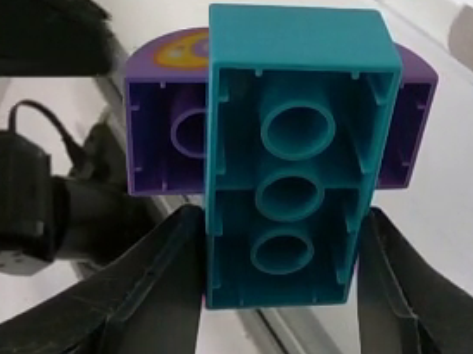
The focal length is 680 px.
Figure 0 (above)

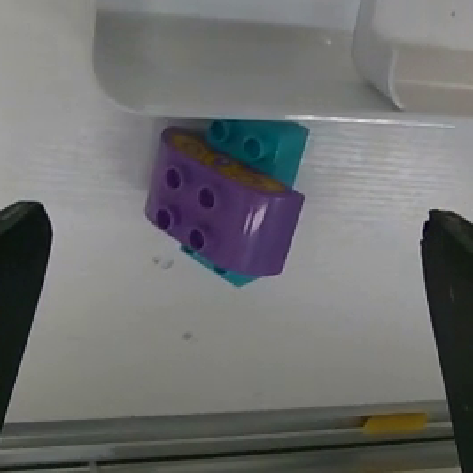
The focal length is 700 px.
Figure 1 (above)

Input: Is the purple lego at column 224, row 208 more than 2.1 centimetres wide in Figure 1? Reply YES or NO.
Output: YES
